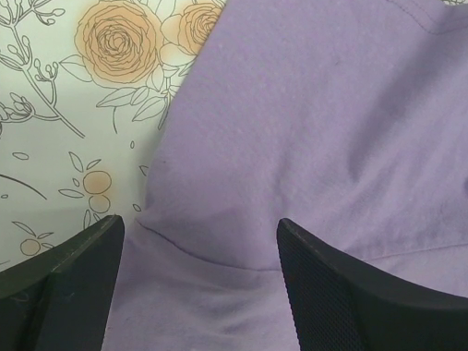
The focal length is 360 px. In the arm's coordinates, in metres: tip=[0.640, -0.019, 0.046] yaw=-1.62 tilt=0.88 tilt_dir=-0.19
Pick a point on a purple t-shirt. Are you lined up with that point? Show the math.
Purple t-shirt: pixel (338, 108)
Spot straight below the gripper: (188, 218)
Gap right in the picture ≈ 0.076 m
Gap up in the picture ≈ 0.055 m
Picture right, in the arm's axes = (cos(yaw), sin(yaw)) = (cos(-1.62), sin(-1.62)) = (-0.049, -0.999)
Picture up, in the arm's axes = (-sin(yaw), cos(yaw)) = (0.999, -0.049)
Move = gap right · picture right + gap up · picture up = 0.076 · (-0.049, -0.999) + 0.055 · (0.999, -0.049) = (0.051, -0.079) m
New position = tip + move = (0.640, -0.019) + (0.051, -0.079) = (0.691, -0.098) m
Length of the move = √(0.051² + (-0.079)²) = 0.094 m
Lined up (within 0.02 m)? 0.094 ≥ 0.02, so no
